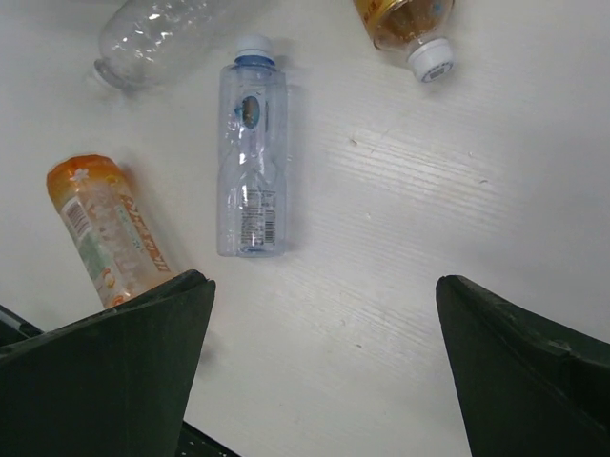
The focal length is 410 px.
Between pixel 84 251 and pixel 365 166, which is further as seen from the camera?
pixel 84 251

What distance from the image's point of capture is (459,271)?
309mm

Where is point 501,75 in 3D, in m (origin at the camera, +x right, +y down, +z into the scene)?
(0.148, -0.115, 0.297)

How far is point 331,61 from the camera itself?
0.348 metres

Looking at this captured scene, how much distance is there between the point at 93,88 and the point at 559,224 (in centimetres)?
41.6

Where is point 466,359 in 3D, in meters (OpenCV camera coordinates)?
(0.046, 0.037, 0.114)

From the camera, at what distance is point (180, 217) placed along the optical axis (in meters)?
0.405

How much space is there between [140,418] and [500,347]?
8.4cm

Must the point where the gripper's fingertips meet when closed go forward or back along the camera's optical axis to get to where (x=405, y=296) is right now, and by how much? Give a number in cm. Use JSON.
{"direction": "forward", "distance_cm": 17.5}

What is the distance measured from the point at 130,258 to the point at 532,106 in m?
0.345

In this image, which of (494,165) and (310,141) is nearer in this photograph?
(494,165)

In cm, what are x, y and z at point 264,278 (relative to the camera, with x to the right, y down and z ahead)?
(-3.5, 4.5, 37.2)

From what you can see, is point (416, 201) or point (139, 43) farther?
point (139, 43)

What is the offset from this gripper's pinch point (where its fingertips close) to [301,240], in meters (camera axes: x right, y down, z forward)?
(-0.009, -0.007, 0.209)

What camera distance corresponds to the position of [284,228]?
347 millimetres

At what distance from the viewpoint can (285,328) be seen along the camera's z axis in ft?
1.193

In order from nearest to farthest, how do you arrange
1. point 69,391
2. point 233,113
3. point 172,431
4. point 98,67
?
point 69,391 < point 172,431 < point 233,113 < point 98,67

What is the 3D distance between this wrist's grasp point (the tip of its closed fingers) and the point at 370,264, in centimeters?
19.2

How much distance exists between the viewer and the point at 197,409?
39.8 cm

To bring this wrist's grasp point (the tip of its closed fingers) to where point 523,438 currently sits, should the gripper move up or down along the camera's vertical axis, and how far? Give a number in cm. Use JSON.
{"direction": "down", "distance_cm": 2.5}

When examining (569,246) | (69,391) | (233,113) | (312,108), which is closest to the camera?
(69,391)

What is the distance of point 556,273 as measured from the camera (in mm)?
284

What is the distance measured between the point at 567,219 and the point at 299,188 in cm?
20.9

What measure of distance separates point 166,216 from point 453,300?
0.341 metres

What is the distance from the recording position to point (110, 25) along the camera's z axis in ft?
1.235

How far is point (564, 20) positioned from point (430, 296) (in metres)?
0.225

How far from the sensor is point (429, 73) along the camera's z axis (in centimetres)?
28.5
